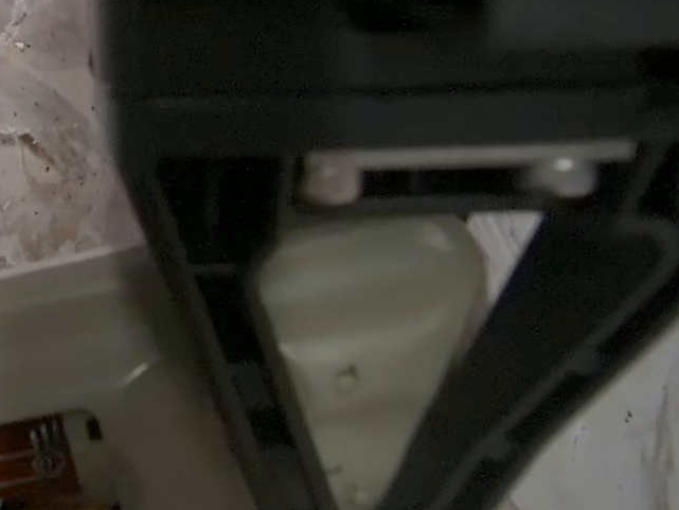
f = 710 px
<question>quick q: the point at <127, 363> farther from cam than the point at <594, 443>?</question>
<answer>Nope</answer>
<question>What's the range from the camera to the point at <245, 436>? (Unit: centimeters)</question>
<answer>9</answer>
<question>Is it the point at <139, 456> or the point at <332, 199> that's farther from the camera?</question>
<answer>point at <139, 456></answer>
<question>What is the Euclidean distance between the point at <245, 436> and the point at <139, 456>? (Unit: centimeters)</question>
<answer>2</answer>
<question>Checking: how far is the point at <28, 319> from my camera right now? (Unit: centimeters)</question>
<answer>9</answer>
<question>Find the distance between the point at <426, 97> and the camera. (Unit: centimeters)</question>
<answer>7</answer>
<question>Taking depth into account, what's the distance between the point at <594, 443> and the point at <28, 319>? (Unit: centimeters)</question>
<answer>39</answer>
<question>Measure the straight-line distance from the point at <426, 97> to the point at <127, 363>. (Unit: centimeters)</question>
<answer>5</answer>
